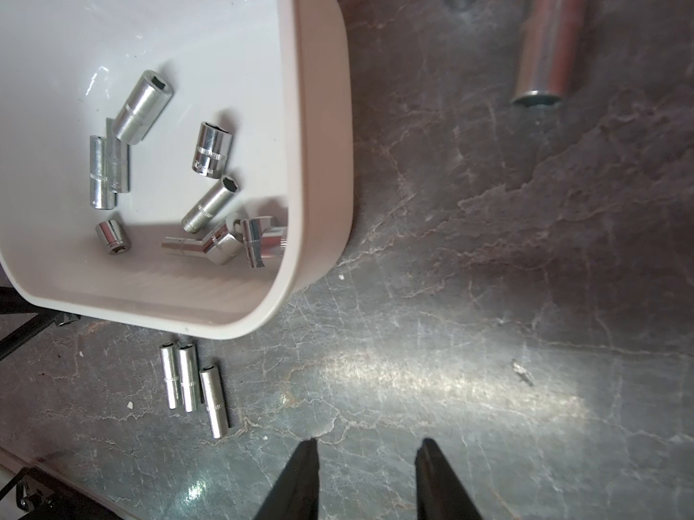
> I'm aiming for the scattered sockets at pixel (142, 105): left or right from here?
left
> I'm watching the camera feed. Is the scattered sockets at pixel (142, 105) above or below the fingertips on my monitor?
above
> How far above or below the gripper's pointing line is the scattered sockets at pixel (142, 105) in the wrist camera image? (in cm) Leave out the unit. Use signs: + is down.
-8.8
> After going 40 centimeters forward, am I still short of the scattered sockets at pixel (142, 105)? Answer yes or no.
no
